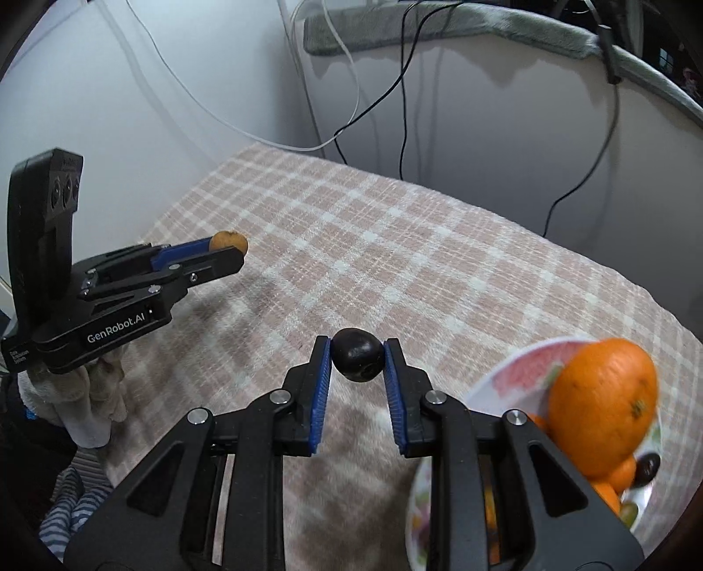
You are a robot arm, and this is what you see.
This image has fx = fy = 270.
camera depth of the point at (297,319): 20 centimetres
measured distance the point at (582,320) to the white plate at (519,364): 9 centimetres
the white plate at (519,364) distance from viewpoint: 12 centimetres
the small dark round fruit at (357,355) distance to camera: 11 centimetres
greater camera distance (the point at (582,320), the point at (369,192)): the point at (369,192)
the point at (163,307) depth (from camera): 11 centimetres
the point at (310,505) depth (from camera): 12 centimetres
